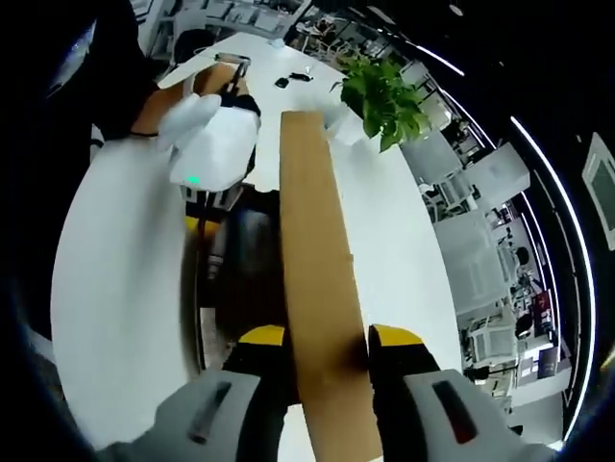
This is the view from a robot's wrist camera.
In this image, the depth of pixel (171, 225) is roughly 10.3 in.
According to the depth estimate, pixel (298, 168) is 5.6 in from the camera.
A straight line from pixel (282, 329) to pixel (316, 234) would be 2.3 in long.
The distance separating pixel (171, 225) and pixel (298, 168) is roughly 10.1 in.
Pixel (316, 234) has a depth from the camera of 4.8 in.
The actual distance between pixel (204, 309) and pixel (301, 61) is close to 56.3 in.
